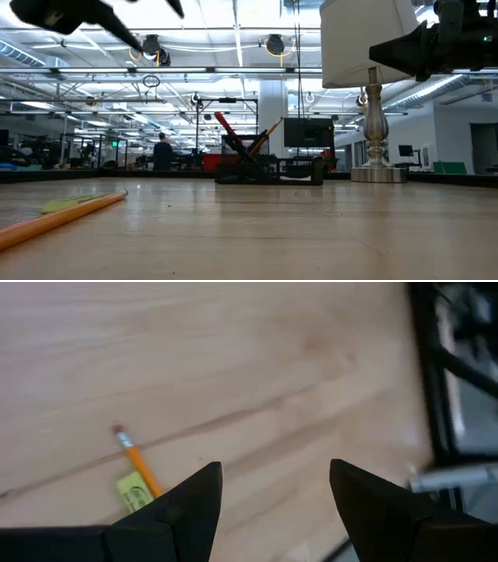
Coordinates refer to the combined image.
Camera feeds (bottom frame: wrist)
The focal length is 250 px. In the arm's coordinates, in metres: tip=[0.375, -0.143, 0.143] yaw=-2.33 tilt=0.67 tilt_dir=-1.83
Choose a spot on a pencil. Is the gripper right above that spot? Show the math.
Pencil: at (138, 462)
Spot straight below the gripper: (170, 439)
Offset right in the image ≈ -0.028 m
Offset up in the image ≈ -0.018 m
Image right, in the arm's axes = (cos(yaw), sin(yaw)) = (cos(-2.33), sin(-2.33)) = (-0.688, -0.725)
Image up, in the arm's axes = (-sin(yaw), cos(yaw)) = (0.725, -0.688)
Move = offset right × image right + offset up × image up = -0.028 × (-0.688, -0.725) + (-0.018) × (0.725, -0.688) = (0.006, 0.033) m
Target = tip + move = (0.375, -0.143) + (0.006, 0.033) = (0.381, -0.110) m
Length of the move = √(0.006² + 0.033²) = 0.034 m
Lined up (within 0.02 m)? 0.034 ≥ 0.02, so no
